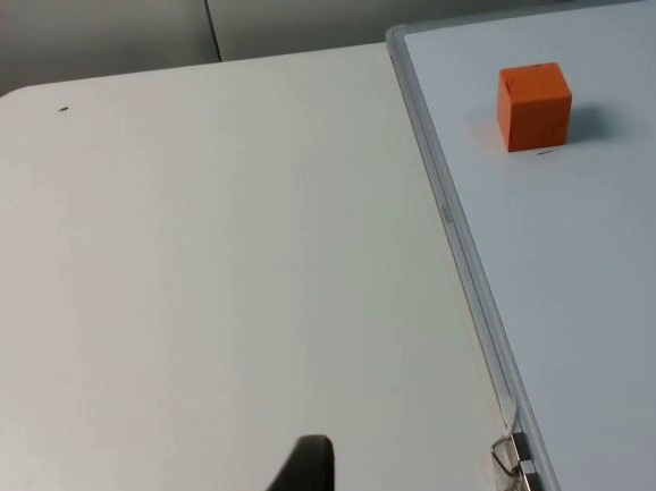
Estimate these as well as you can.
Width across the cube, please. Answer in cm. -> 6.2
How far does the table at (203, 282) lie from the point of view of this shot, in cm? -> 53.8
